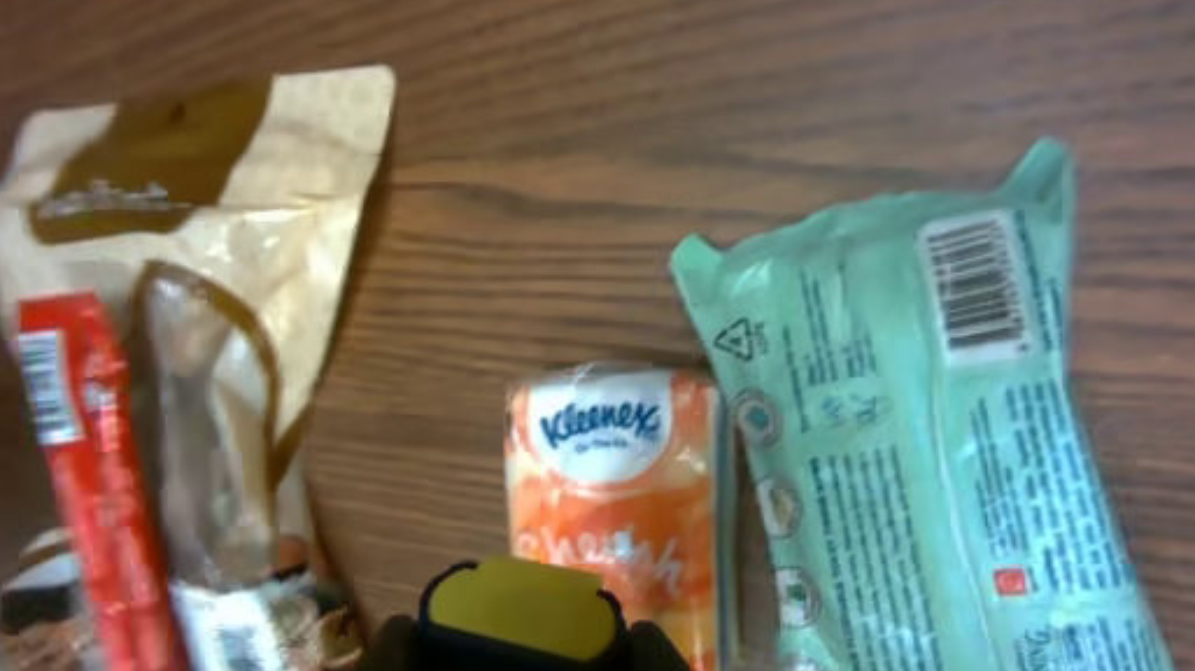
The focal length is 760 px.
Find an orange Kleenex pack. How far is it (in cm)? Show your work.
Location: (609, 509)
Endpoints: (511, 540), (717, 522)
Size in the image = sqrt((717 - 511)^2 + (540 - 522)^2) = 207 px
True size ≈ 5.0 cm
Distance = focal length * true size / size in the image = 760 * 5.0 / 207 = 18.4 cm
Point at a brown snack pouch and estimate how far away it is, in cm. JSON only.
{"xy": [178, 366], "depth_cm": 21.3}
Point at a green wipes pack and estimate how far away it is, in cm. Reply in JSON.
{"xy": [939, 481], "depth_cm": 15.1}
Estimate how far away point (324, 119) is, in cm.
22.1
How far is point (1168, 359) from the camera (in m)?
0.153
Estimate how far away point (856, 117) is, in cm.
17.1
